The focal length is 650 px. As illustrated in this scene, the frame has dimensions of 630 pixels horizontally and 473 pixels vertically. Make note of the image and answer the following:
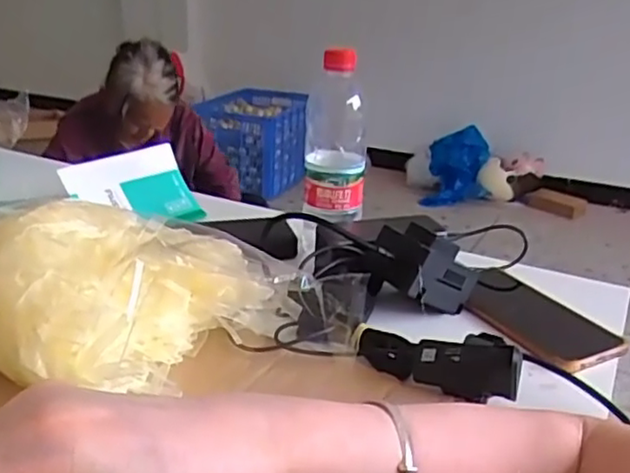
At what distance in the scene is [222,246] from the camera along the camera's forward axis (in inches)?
21.01

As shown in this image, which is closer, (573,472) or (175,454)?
(175,454)

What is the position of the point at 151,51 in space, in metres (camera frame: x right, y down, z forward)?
(-0.379, -0.428, 1.514)

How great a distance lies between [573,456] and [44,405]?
0.772 feet

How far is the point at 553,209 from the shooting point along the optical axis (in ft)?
9.082

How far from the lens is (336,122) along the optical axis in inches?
26.14

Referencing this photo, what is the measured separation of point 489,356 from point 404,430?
7.57 inches

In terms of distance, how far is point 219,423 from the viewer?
0.227 metres

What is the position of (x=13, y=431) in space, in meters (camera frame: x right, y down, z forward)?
(-0.088, 0.057, 0.190)

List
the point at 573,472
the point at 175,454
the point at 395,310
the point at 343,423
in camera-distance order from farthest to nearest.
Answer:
1. the point at 395,310
2. the point at 573,472
3. the point at 343,423
4. the point at 175,454

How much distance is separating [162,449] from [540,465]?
0.593 ft

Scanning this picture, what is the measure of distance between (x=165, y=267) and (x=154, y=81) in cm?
111.6

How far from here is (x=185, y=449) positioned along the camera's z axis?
0.213m

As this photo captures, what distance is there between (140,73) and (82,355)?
3.883ft

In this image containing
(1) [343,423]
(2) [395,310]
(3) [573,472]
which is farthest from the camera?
(2) [395,310]

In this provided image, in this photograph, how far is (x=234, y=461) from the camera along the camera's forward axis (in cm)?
22.2

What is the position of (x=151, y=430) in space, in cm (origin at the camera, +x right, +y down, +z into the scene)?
(-5.2, 6.2, 20.9)

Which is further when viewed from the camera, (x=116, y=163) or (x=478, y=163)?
(x=478, y=163)

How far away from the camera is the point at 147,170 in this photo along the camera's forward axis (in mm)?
768

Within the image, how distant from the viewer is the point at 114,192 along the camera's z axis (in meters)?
0.762

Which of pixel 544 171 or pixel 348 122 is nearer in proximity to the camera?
pixel 348 122

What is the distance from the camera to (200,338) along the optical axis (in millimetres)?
520

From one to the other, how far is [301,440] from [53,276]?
0.289 metres
